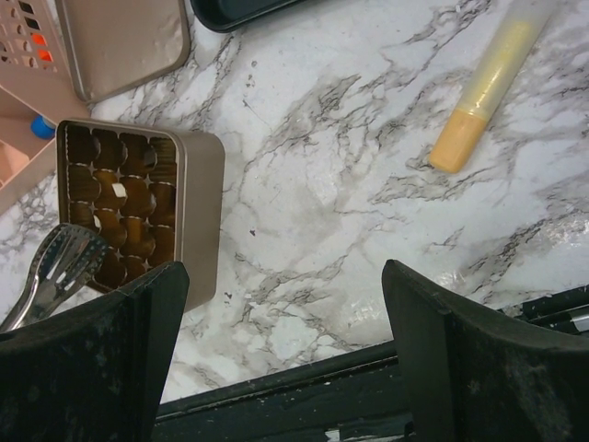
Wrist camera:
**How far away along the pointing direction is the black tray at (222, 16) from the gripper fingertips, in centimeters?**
27.4 centimeters

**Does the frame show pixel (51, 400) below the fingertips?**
yes

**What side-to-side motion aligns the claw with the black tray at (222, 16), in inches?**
2.4 inches left

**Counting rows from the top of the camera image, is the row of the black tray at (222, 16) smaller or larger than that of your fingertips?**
smaller

